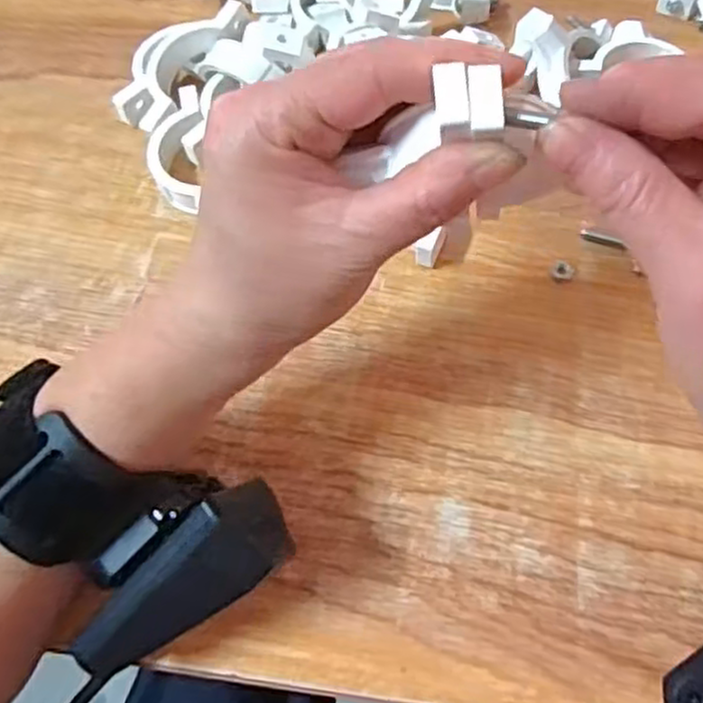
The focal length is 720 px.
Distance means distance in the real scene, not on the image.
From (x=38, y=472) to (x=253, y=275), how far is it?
87 mm

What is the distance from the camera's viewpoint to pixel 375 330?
0.326 meters

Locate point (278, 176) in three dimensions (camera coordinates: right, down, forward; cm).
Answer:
(-1.9, -4.7, 18.9)

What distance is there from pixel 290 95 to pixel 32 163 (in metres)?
0.252

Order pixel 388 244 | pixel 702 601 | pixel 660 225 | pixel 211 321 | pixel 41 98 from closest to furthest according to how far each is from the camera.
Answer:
pixel 660 225, pixel 388 244, pixel 211 321, pixel 702 601, pixel 41 98

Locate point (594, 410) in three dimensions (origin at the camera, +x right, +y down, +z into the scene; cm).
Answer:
(10.4, 2.3, 30.5)

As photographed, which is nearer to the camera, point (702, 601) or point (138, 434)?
point (138, 434)

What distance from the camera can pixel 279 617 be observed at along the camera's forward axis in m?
0.285

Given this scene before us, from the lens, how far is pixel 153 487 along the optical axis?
0.248 m

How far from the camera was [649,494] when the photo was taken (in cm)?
28.9

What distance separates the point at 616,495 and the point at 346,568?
108 millimetres

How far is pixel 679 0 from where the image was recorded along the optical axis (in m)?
0.388

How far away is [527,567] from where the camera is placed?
0.283 metres

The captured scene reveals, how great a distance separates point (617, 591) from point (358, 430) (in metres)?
0.115

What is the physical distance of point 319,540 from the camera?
0.962 ft

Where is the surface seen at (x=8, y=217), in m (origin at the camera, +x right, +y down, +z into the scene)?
(-0.166, -0.069, 0.370)

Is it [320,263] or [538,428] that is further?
[538,428]

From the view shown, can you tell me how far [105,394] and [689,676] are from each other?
189 mm

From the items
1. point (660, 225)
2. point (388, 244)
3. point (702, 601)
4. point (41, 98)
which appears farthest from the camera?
point (41, 98)

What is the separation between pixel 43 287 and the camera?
1.159 ft

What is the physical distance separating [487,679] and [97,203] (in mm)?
275

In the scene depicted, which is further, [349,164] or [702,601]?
[702,601]

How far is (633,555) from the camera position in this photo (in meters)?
0.282
